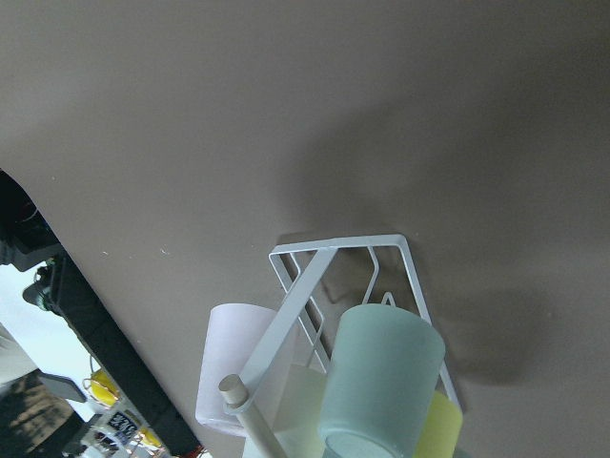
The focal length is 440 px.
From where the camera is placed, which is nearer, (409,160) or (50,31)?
(409,160)

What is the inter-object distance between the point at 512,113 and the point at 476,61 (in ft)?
0.13

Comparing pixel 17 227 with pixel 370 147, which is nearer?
pixel 370 147

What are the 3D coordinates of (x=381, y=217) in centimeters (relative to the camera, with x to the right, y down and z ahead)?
(6.1, -1.2, 35.7)

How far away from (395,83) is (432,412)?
23.0 cm

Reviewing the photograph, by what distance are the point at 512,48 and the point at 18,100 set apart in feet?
1.53

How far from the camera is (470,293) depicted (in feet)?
1.19

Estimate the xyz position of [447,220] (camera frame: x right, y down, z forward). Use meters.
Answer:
(0.107, -0.008, 0.335)

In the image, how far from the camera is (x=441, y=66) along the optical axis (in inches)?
10.96

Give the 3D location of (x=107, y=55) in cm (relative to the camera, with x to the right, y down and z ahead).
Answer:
(-17.1, -15.2, 38.2)

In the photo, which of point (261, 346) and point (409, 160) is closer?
point (261, 346)

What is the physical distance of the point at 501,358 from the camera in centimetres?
38.6

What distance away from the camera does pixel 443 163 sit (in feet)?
1.02

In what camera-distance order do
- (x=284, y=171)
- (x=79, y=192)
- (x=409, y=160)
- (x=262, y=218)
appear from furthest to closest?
(x=79, y=192) → (x=262, y=218) → (x=284, y=171) → (x=409, y=160)

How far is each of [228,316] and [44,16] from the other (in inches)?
12.19

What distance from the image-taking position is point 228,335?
33.1 centimetres

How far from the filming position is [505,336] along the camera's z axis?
371 mm

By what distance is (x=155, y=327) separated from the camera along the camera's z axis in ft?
1.97

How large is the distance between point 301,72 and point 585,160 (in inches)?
7.67

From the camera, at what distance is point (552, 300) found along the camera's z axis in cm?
33.5

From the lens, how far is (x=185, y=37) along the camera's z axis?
1.121ft

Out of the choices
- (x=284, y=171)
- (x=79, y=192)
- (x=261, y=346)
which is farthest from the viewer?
(x=79, y=192)

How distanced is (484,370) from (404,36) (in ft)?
0.97
